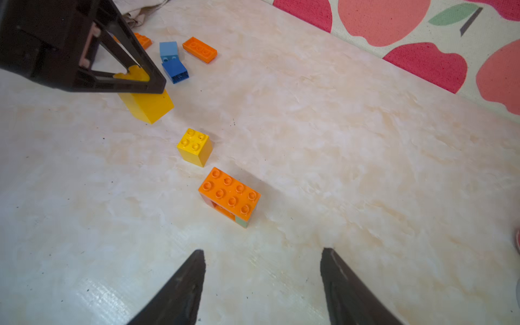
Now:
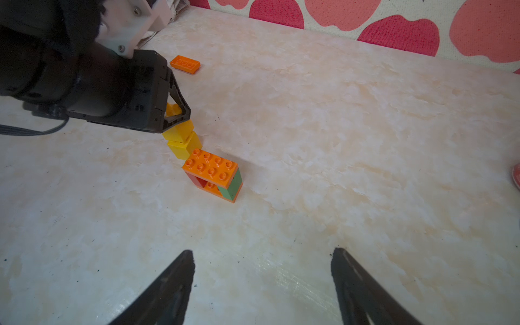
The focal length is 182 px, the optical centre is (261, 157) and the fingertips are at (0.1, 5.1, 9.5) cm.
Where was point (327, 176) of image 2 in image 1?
[344, 212]
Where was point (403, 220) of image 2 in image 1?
[414, 271]
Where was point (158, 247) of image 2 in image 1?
[159, 270]
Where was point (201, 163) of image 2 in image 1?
[221, 189]
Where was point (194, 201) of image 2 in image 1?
[203, 220]
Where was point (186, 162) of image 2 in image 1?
[203, 185]
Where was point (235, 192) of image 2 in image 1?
[250, 219]
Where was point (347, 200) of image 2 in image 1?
[362, 242]
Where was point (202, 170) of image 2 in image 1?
[222, 198]
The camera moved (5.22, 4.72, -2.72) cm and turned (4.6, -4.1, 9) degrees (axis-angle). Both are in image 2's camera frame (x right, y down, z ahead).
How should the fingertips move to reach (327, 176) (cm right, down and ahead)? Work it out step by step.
Same point in image 1: (344, 212)
Lens distortion: small
Without the rotation = (344, 212) rotated by (-4.6, 4.1, -9) degrees = (372, 215)
Shift in x = 372 − 327 = 45 px
Pixels from centre = 372 − 261 = 111 px
Depth = (focal length × move right − pixels from centre × move ahead) ÷ shift = (182 × 5.22 − 111 × (-2.72)) ÷ 45 = (950.04 − (-301.92)) ÷ 45 = 1251.96 ÷ 45 = 27.8 cm
Right of the camera ≈ 10.2 cm
Down from the camera ≈ 2.8 cm
From the fingertips = (right, down, depth) − fingertips = (10.2, 2.8, 27.8) − (0.1, 5.1, 9.5) = (10.1, -2.3, 18.3) cm
Between the fingers? no
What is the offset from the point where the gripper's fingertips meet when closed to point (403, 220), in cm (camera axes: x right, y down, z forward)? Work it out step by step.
Same point in image 1: (414, 271)
Lens distortion: small
Without the rotation = (414, 271) rotated by (-4.6, 4.1, -9) degrees = (467, 271)
Shift in x = 467 − 403 = 64 px
Pixels from centre = 467 − 261 = 206 px
Depth = (focal length × move right − pixels from centre × move ahead) ÷ shift = (182 × 5.22 − 206 × (-2.72)) ÷ 64 = (950.04 − (-560.32)) ÷ 64 = 1510.36 ÷ 64 = 23.6 cm
Right of the camera ≈ 18.5 cm
Down from the camera ≈ 7.7 cm
From the fingertips = (right, down, depth) − fingertips = (18.5, 7.7, 23.6) − (0.1, 5.1, 9.5) = (18.4, 2.6, 14.1) cm
Between the fingers? no
